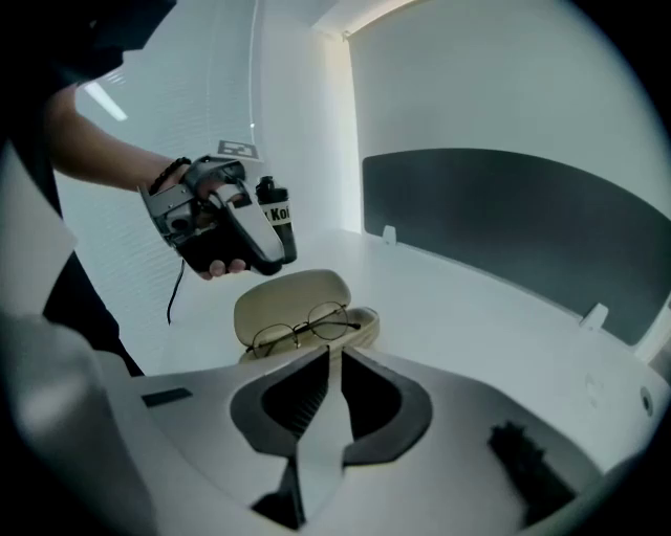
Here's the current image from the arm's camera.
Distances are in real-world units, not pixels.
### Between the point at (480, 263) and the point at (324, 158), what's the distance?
64.4 centimetres.

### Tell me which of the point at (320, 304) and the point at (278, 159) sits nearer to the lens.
The point at (320, 304).

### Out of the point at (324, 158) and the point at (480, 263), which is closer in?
The point at (480, 263).

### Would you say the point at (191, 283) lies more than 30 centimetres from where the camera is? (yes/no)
Yes.

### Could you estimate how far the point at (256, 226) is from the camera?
14.8 centimetres.

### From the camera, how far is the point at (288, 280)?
22.3 centimetres.

